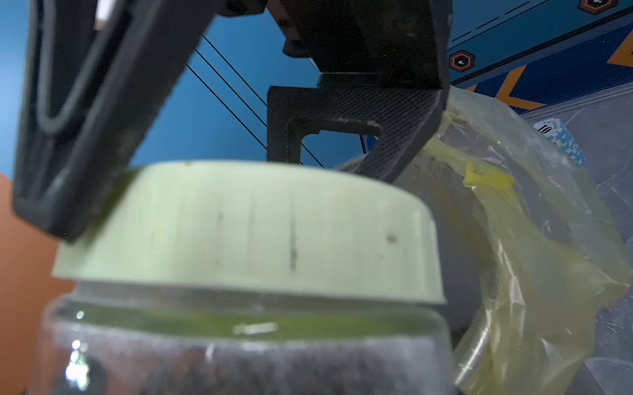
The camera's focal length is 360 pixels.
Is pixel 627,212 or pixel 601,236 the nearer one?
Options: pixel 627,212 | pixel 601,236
pixel 601,236
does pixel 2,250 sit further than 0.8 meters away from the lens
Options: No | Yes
No
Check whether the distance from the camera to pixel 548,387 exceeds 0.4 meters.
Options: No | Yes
No
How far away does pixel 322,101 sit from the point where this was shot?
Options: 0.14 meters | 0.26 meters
0.14 meters
